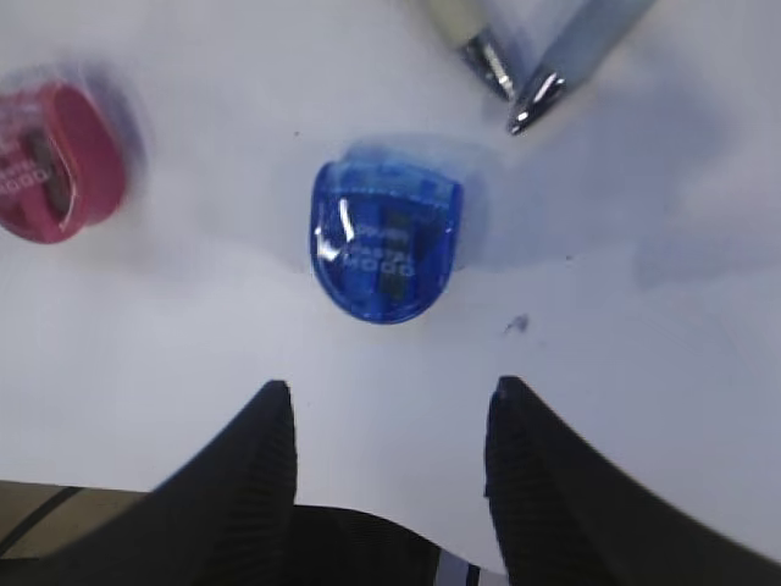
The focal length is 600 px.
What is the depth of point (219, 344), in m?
0.19
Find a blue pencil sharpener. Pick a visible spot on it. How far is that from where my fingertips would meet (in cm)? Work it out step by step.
Where the fingertips would meet: pixel (387, 395), depth ≈ 12.1 cm
Blue pencil sharpener: pixel (386, 219), depth ≈ 14.2 cm
Ahead = object depth - fingertip depth = 14.2 - 12.1 = 2.1 cm
Right of the fingertips ≈ 0.0 cm
Down from the fingertips ≈ -3.7 cm
Straight-line distance = sqrt(ahead^2 + right^2 + down^2) = sqrt(2.1^2 + 0.0^2 + (-3.7)^2) = 4.3 cm
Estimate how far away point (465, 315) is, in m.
0.17
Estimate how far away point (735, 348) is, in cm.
15.8
